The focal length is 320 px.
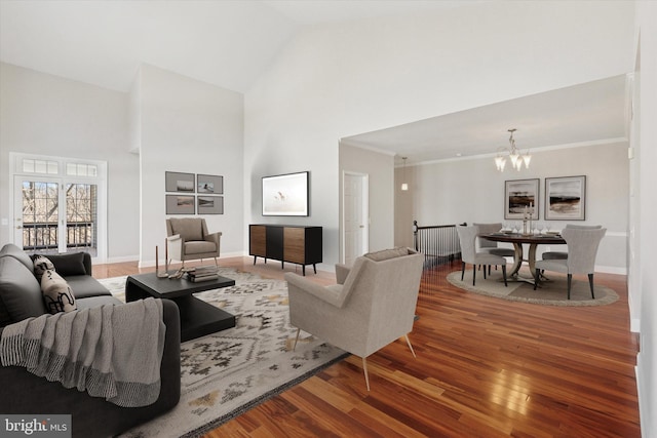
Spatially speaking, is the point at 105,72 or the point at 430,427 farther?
the point at 105,72

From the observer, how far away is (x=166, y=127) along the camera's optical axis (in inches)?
277

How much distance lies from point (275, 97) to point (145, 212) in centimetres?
381

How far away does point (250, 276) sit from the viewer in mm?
5676

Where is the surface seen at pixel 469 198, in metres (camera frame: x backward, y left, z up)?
(-7.82, -3.45, 0.50)

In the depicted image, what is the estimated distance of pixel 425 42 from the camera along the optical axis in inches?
185

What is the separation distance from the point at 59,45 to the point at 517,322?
8.62m

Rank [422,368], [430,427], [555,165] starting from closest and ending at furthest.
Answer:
[430,427]
[422,368]
[555,165]

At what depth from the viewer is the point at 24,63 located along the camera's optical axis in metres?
6.18

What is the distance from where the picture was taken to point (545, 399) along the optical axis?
201 centimetres

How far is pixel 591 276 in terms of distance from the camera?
425 centimetres

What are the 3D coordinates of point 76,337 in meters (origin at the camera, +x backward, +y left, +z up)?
(-1.45, 1.14, -0.54)

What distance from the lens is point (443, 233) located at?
759 cm

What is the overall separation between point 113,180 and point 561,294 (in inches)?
348

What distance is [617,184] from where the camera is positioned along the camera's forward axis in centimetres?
584

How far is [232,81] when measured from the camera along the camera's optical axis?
25.7ft

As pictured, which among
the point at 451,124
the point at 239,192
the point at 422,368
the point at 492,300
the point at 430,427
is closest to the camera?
the point at 430,427

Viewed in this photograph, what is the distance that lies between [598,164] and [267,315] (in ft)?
21.7

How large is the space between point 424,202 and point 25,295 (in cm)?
829

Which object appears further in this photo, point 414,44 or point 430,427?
point 414,44

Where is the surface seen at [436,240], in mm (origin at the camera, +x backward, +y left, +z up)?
(-7430, -2514, -500)

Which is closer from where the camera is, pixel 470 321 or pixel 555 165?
pixel 470 321

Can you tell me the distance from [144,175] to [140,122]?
111 cm
